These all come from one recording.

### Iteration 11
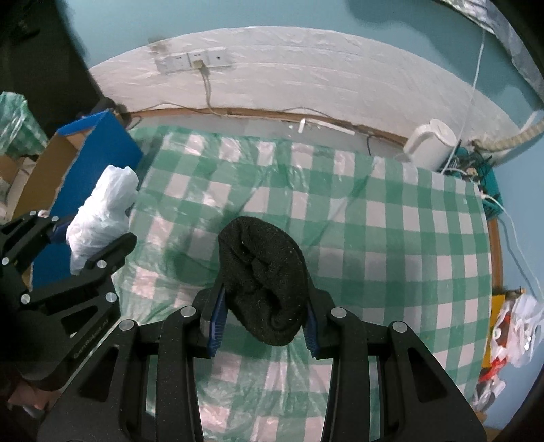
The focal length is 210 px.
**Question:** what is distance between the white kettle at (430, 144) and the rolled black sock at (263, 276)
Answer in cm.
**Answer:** 72.5 cm


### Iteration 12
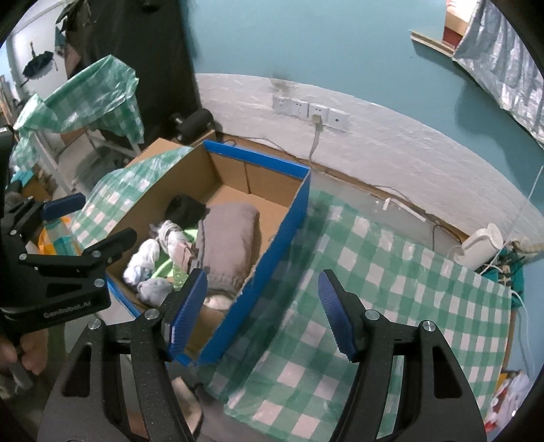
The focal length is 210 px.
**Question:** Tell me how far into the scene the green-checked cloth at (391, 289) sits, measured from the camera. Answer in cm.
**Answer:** 30.1 cm

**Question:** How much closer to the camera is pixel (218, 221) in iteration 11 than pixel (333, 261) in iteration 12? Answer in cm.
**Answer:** 6.8 cm

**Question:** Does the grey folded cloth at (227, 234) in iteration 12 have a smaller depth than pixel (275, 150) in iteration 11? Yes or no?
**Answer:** no

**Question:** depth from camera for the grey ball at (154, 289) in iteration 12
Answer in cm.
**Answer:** 27.5 cm

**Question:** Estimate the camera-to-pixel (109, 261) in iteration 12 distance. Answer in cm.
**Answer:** 11.5 cm

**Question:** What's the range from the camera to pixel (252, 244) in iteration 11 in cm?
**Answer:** 9.7 cm

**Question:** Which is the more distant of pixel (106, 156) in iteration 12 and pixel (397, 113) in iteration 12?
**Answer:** pixel (106, 156) in iteration 12

